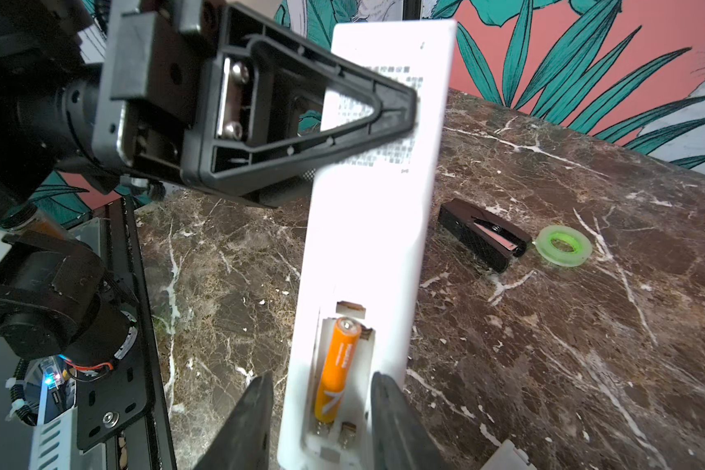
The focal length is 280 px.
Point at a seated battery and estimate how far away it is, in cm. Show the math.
Pixel: (336, 370)
Endpoints: (322, 423), (350, 319)
Span in pixels = sqrt((350 - 322)**2 + (423 - 319)**2) = 108 px
Actual span ~ 4.3 cm
Depth = focal length * actual span / span in pixels = 280 * 4.3 / 108 = 11.1 cm
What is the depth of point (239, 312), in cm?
34.7
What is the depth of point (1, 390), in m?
0.325
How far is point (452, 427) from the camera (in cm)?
24.2
